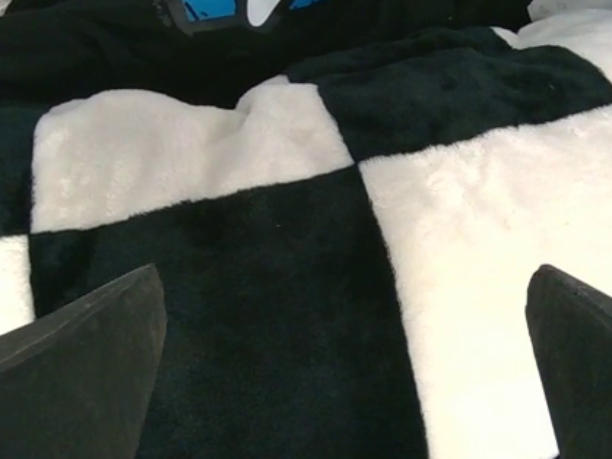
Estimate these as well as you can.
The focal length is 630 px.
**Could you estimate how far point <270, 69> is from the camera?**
38.3 centimeters from the camera.

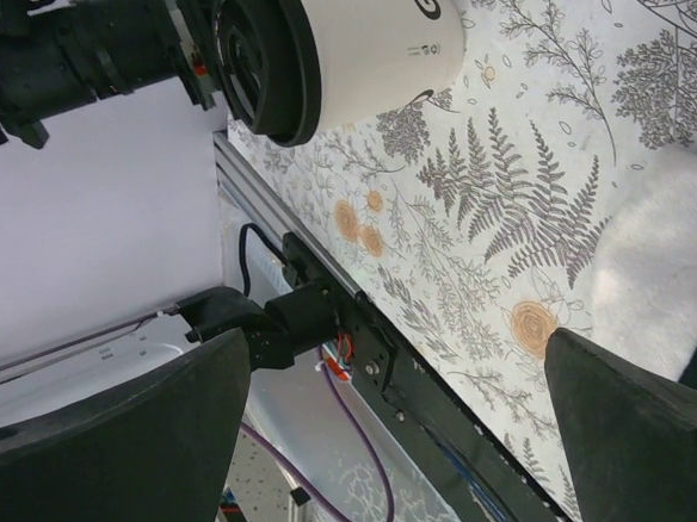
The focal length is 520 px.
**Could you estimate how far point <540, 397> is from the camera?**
33.6 centimeters from the camera.

